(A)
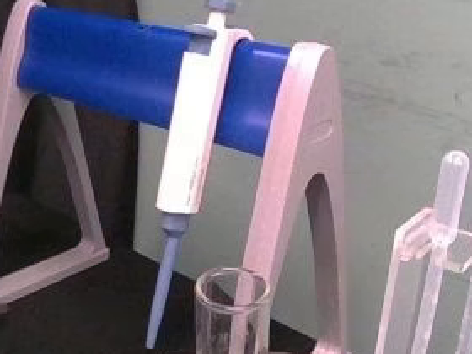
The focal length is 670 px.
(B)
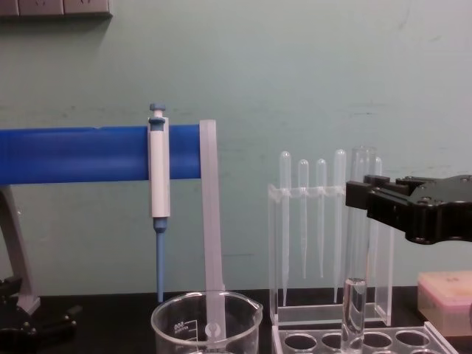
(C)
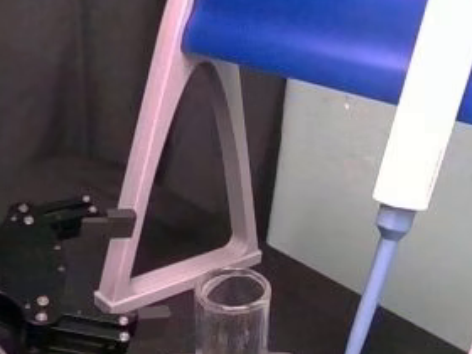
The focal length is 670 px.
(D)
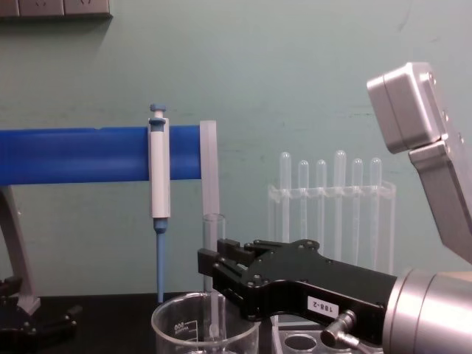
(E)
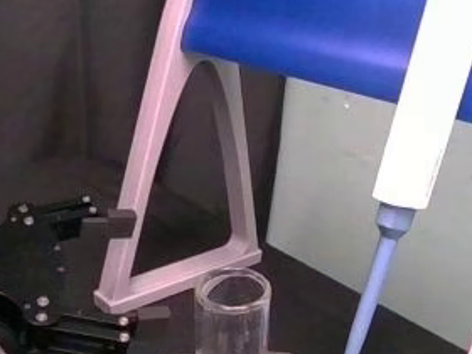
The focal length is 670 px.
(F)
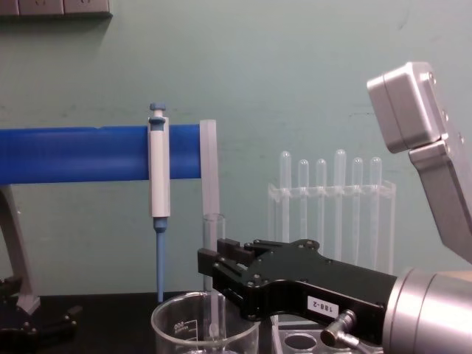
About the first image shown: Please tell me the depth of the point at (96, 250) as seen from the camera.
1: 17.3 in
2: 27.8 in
2: 27.8 in
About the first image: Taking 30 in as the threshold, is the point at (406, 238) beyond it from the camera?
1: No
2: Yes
1: No
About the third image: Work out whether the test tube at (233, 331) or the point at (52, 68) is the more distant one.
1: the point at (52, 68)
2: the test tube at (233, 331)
1: the point at (52, 68)
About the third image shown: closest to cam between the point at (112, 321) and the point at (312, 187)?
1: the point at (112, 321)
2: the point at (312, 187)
1: the point at (112, 321)
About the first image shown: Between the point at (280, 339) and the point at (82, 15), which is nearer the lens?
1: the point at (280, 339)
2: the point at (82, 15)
2: the point at (82, 15)
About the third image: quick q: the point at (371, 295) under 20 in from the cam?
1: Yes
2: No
1: Yes
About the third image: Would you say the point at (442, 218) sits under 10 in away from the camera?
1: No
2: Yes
1: No
